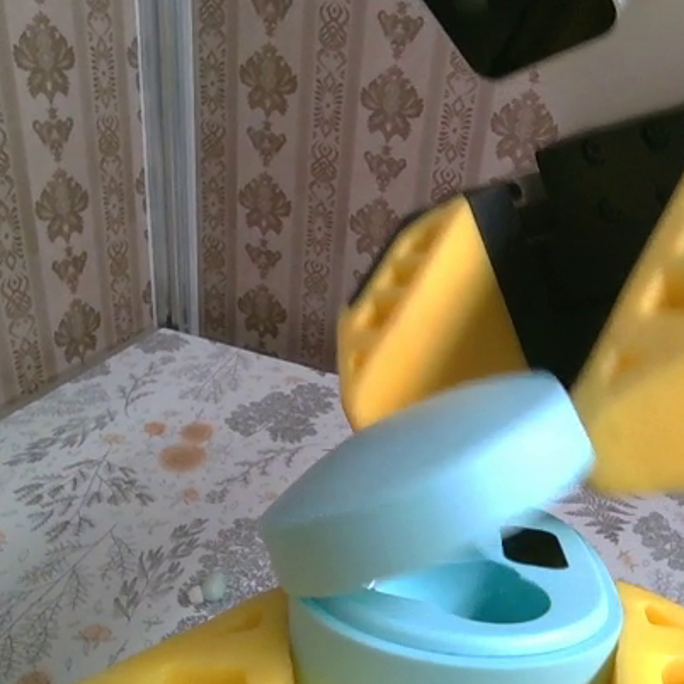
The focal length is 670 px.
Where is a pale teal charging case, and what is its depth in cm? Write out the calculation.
Pixel: (492, 608)
Edge pixels: (289, 629), (597, 556)
Size in pixels = √((597 - 289)² + (629 - 556)²) = 317 px
True size ≈ 4.2 cm
Distance from the camera = focal length · true size / size in pixels = 670 · 4.2 / 317 = 8.9 cm
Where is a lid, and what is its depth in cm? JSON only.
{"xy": [417, 485], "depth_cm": 6.9}
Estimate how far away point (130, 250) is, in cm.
77.0
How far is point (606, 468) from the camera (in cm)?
9.7
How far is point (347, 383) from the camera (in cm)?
14.1
